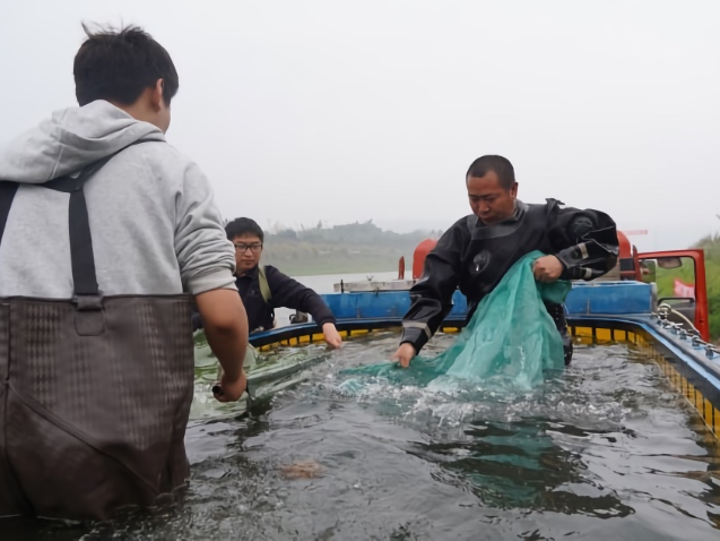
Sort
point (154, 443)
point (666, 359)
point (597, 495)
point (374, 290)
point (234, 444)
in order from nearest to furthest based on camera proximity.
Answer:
point (154, 443), point (597, 495), point (234, 444), point (666, 359), point (374, 290)

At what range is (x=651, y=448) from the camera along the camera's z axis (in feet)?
8.08

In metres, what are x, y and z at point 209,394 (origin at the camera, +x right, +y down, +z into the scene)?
(-0.86, 0.71, 3.46)

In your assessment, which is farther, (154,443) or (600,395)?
(600,395)

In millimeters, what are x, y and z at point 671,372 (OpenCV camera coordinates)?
(1968, 646, 3670)

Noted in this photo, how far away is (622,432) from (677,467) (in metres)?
0.41

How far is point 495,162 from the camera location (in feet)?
12.7

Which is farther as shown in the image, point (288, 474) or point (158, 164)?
point (288, 474)

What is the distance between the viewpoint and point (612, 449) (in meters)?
2.44

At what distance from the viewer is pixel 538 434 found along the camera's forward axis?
105 inches

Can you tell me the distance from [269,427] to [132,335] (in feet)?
5.28

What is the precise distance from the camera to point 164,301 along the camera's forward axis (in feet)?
5.28

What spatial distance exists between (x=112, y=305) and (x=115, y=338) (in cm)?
9

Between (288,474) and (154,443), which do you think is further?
(288,474)

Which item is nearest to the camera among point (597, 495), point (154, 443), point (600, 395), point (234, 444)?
point (154, 443)

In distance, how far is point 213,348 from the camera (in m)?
1.78

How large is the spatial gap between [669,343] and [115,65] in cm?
371

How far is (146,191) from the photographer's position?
167 centimetres

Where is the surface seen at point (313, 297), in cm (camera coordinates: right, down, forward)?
(-36, 21, 465)

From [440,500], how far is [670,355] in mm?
2522

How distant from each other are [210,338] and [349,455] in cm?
97

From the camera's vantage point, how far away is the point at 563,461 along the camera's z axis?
2.31m

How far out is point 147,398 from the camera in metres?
1.56
